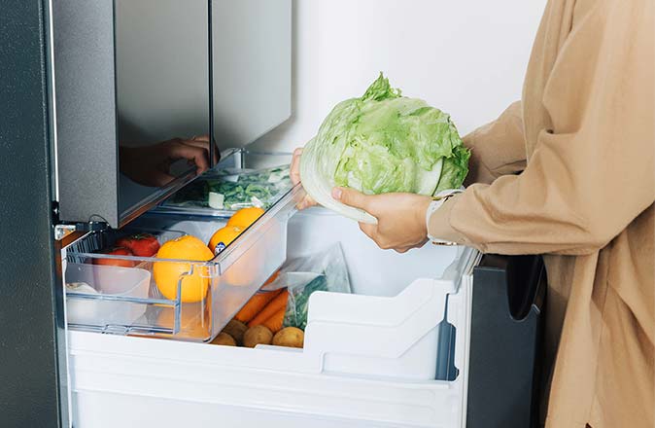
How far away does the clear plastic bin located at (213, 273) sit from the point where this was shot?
1.57 m
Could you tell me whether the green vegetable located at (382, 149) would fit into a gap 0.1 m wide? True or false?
False
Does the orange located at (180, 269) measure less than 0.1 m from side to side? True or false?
True
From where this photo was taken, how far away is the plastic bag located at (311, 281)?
2.02 m
